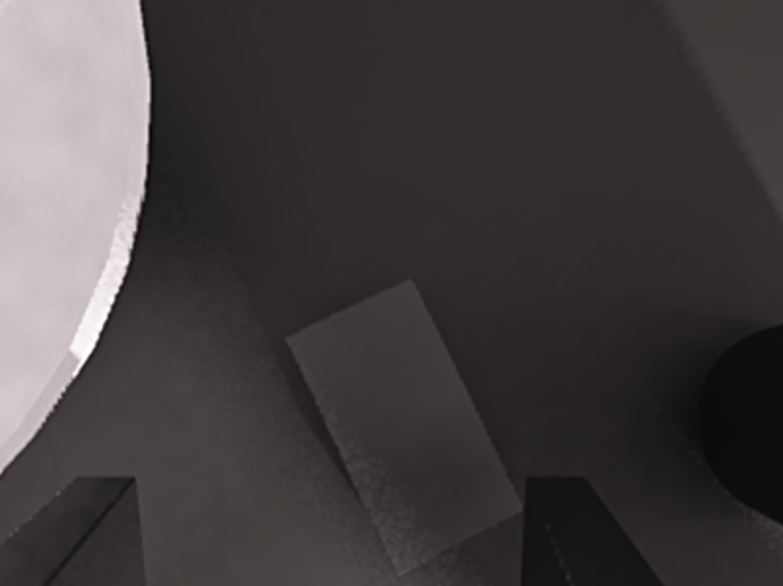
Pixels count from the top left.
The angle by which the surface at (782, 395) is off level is 84 degrees.
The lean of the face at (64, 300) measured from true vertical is 44 degrees.
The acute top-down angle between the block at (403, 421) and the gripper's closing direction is 64 degrees.
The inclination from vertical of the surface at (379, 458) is 90 degrees.
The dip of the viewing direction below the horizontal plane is 82 degrees.
